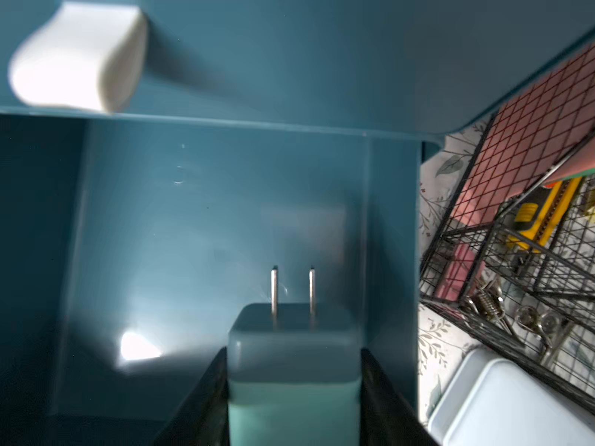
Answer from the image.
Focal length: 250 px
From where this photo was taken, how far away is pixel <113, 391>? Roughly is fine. 0.14m.
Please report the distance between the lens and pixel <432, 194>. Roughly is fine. 0.24m.
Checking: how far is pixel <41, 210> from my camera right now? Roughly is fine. 0.13m.
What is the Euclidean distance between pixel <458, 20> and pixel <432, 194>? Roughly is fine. 0.22m.
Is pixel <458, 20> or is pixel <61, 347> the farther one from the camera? Pixel <61, 347>.
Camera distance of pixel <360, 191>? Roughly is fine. 0.15m.
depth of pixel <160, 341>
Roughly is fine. 0.14m.
